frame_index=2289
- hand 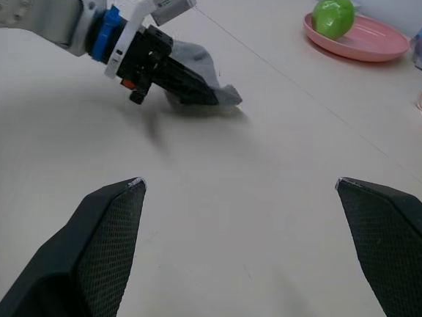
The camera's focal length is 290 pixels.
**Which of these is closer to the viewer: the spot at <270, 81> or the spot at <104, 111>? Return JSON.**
{"result": "spot at <104, 111>"}

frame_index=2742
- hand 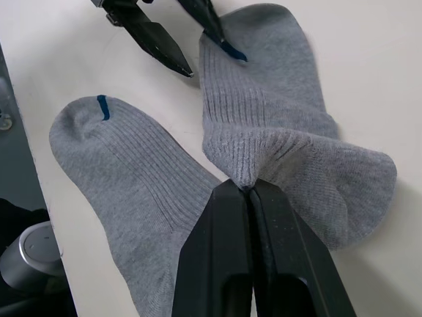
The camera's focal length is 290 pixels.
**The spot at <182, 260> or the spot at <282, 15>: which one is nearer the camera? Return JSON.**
{"result": "spot at <182, 260>"}

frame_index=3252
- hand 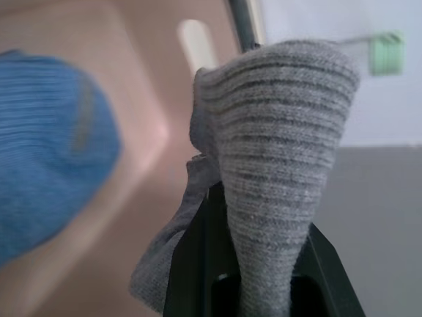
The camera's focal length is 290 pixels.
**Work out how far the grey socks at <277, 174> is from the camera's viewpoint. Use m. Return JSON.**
{"result_m": 0.052}

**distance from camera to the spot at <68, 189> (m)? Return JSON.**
{"result_m": 0.168}

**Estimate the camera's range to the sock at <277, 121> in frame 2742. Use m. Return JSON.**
{"result_m": 0.162}

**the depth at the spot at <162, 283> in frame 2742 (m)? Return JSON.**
{"result_m": 0.159}

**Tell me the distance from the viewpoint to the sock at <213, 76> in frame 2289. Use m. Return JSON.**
{"result_m": 0.336}

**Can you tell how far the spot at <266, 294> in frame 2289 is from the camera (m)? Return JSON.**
{"result_m": 0.190}

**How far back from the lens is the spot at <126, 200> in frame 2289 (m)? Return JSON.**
{"result_m": 0.086}

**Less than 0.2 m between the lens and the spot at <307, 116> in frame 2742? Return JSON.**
{"result": true}

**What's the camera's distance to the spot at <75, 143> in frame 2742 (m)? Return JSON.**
{"result_m": 0.231}

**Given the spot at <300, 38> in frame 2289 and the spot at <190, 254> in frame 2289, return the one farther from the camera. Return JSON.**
{"result": "spot at <300, 38> in frame 2289"}

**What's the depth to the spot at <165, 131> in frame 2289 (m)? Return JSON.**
{"result_m": 0.295}

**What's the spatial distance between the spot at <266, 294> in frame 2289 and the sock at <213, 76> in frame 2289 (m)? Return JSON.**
{"result_m": 0.239}

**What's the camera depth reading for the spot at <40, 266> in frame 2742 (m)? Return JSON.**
{"result_m": 0.336}

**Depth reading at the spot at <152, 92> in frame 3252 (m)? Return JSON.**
{"result_m": 0.278}

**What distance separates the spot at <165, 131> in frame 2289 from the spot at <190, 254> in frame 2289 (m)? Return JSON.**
{"result_m": 0.137}

